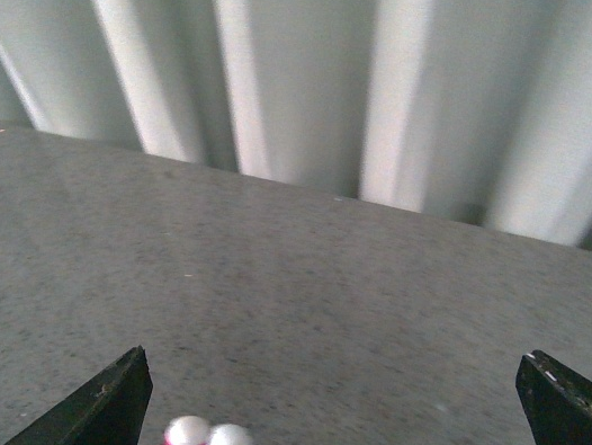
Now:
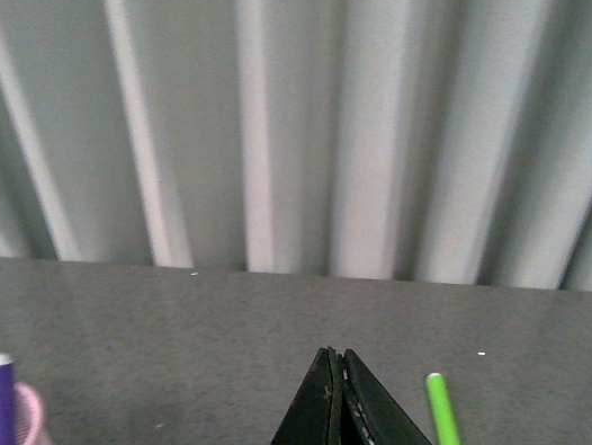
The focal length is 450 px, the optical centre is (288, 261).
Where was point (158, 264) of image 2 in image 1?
[370, 197]
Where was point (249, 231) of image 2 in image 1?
[531, 172]
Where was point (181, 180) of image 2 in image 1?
[449, 81]
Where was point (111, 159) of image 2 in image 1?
[335, 36]
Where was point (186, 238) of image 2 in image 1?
[425, 169]
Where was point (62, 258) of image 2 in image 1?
[244, 171]
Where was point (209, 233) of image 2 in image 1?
[458, 165]
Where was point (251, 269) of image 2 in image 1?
[509, 226]
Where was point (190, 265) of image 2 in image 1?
[418, 206]
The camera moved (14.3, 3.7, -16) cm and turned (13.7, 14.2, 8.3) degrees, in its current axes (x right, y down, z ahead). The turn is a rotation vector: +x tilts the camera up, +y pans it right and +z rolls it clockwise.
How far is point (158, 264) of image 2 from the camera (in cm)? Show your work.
In image 1: (370, 197)
Lens distortion: small
With the camera's turn undone = (370, 197) rotated by (-13.7, -14.2, -8.3) degrees = (255, 303)
Disparity in x = 255 - 158 = 97 px
Pixels from centre = 255 - 288 = -33 px
Depth = (focal length * move right - pixels from centre * move ahead) / disparity = (450 * 14.3 - (-33) * (-16)) / 97 = (6435 - 528) / 97 = 5907 / 97 = 60.9 cm
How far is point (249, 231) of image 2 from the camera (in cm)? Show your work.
In image 1: (531, 172)
Lens distortion: small
With the camera's turn undone = (531, 172) rotated by (-13.7, -14.2, -8.3) degrees = (392, 261)
Disparity in x = 392 - 249 = 143 px
Pixels from centre = 392 - 288 = 104 px
Depth = (focal length * move right - pixels from centre * move ahead) / disparity = (450 * 14.3 - 104 * (-16)) / 143 = (6435 - (-1664)) / 143 = 8099 / 143 = 56.6 cm
